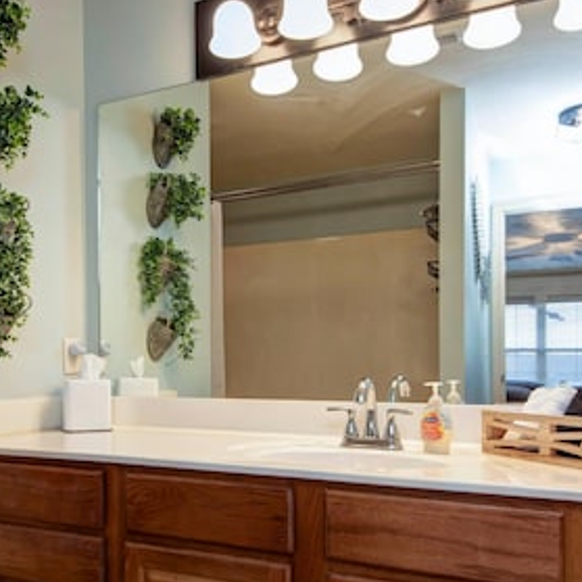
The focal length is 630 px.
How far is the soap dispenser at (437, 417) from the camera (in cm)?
152.4
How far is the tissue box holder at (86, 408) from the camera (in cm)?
196.9
